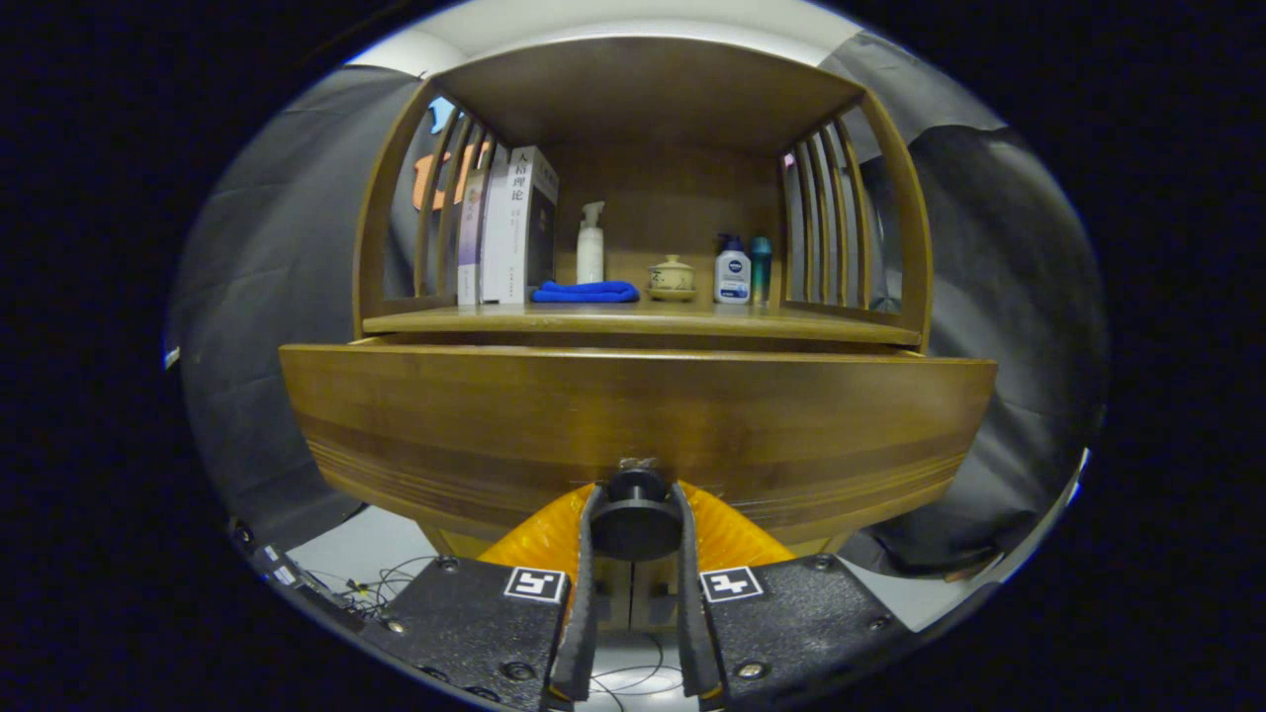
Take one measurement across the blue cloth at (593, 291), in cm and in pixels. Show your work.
Physical size: about 13.6 cm
Edges: (536, 291), (637, 291)
Size in the image = 637 - 536 = 101 px
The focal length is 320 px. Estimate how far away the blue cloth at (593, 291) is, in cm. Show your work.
Distance = focal length * physical size / size in the image = 320 * 13.6 / 101 = 43.1 cm
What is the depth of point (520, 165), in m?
0.334
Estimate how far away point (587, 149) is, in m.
0.466
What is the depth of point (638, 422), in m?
0.132
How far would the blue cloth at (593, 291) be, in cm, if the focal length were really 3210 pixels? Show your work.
Distance = focal length * physical size / size in the image = 3210 * 13.6 / 101 = 432.2 cm
